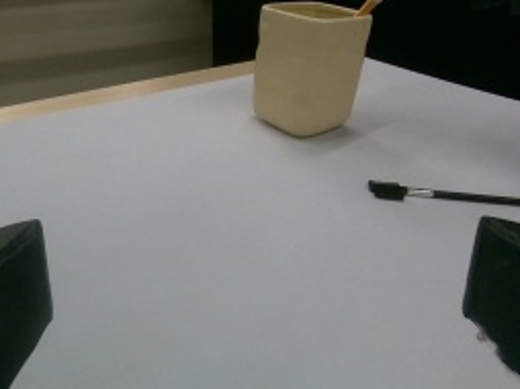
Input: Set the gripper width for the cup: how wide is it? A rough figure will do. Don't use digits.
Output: ten centimetres
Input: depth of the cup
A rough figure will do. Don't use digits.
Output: thirty-eight centimetres
